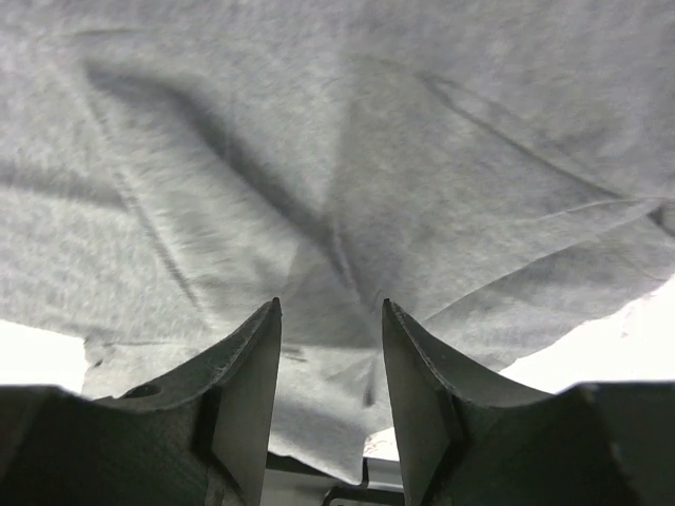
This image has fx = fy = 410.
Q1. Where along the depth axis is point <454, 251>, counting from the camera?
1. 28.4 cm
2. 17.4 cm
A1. 2

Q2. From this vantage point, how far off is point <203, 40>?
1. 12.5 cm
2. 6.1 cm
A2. 1

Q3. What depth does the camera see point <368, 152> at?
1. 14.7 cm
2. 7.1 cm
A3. 1

